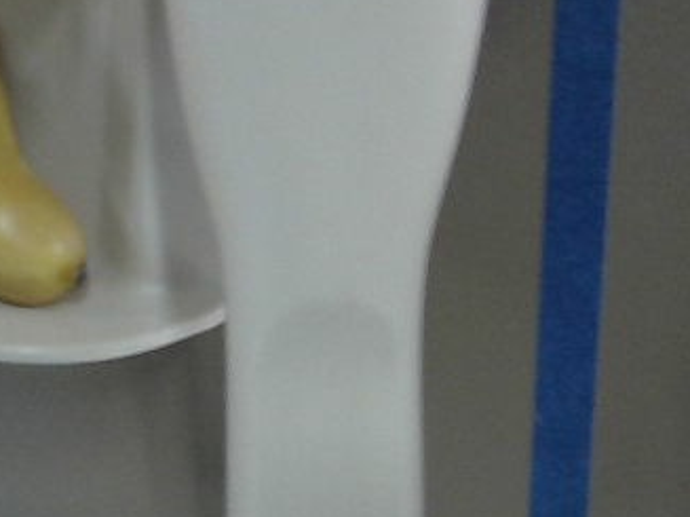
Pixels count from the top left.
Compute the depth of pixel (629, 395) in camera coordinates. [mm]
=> 175 mm
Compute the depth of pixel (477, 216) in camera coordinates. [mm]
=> 173 mm
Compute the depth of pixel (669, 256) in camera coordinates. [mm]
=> 169 mm
